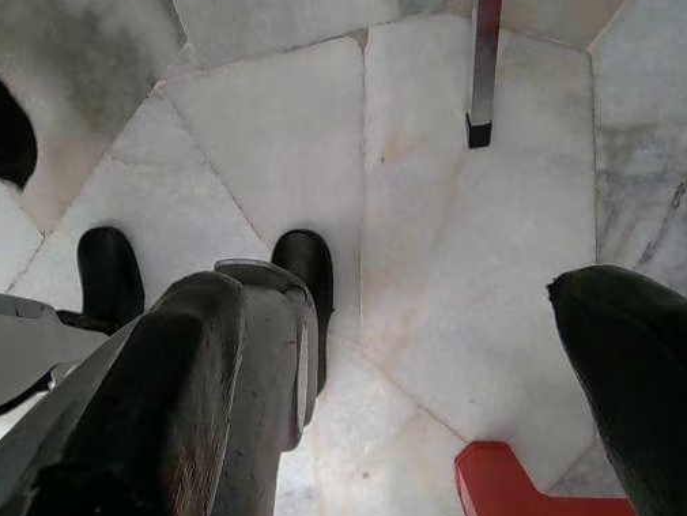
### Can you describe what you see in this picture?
The view looks down on a pale marble floor of irregular slabs, with dark gripper parts in the foreground, black rounded feet or shoe-like shapes on the left, a metal leg with a black tip at the top and a red object at the bottom.

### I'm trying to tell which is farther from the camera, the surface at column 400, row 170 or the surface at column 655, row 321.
surface at column 400, row 170

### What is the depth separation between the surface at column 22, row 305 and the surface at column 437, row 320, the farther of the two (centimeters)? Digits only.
18.8

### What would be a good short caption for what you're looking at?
Gripper above a pale marble floor

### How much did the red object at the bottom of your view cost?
I can't tell its price from a photo.

